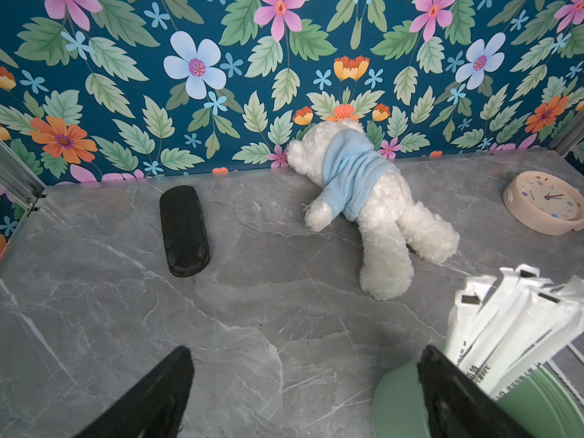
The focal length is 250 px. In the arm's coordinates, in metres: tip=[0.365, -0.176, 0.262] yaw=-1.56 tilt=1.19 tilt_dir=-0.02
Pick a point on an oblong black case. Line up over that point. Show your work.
Oblong black case: pixel (184, 231)
Spot straight below the gripper: (293, 418)
Error right in the image ≈ -0.176 m
Error up in the image ≈ 0.209 m
Image right, in the arm's axes = (cos(yaw), sin(yaw)) = (cos(-1.56), sin(-1.56)) = (0.011, -1.000)
Image up, in the arm's axes = (-sin(yaw), cos(yaw)) = (1.000, 0.011)
Move = error right × image right + error up × image up = -0.176 × (0.011, -1.000) + 0.209 × (1.000, 0.011) = (0.207, 0.178) m
New position = tip + move = (0.365, -0.176) + (0.207, 0.178) = (0.572, 0.002) m
Length of the move = √(0.207² + 0.178²) = 0.273 m
Lined up already (within 0.02 m)? 0.273 ≥ 0.02, so no
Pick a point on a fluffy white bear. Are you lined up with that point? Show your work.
Fluffy white bear: pixel (370, 203)
Spot straight below the gripper: (293, 418)
Error right in the image ≈ 0.100 m
Error up in the image ≈ 0.233 m
Image right, in the arm's axes = (cos(yaw), sin(yaw)) = (cos(-1.56), sin(-1.56)) = (0.011, -1.000)
Image up, in the arm's axes = (-sin(yaw), cos(yaw)) = (1.000, 0.011)
Move = error right × image right + error up × image up = 0.100 × (0.011, -1.000) + 0.233 × (1.000, 0.011) = (0.234, -0.097) m
New position = tip + move = (0.365, -0.176) + (0.234, -0.097) = (0.599, -0.273) m
Length of the move = √(0.234² + (-0.097)²) = 0.253 m
Lined up (within 0.02 m)? 0.253 ≥ 0.02, so no
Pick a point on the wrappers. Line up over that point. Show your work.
Wrappers: pixel (504, 332)
Spot straight below the gripper: (293, 418)
Error right in the image ≈ 0.132 m
Error up in the image ≈ 0.031 m
Image right, in the arm's axes = (cos(yaw), sin(yaw)) = (cos(-1.56), sin(-1.56)) = (0.011, -1.000)
Image up, in the arm's axes = (-sin(yaw), cos(yaw)) = (1.000, 0.011)
Move = error right × image right + error up × image up = 0.132 × (0.011, -1.000) + 0.031 × (1.000, 0.011) = (0.032, -0.132) m
New position = tip + move = (0.365, -0.176) + (0.032, -0.132) = (0.397, -0.308) m
Length of the move = √(0.032² + (-0.132)²) = 0.136 m
Lined up already (within 0.02 m)? 0.136 ≥ 0.02, so no
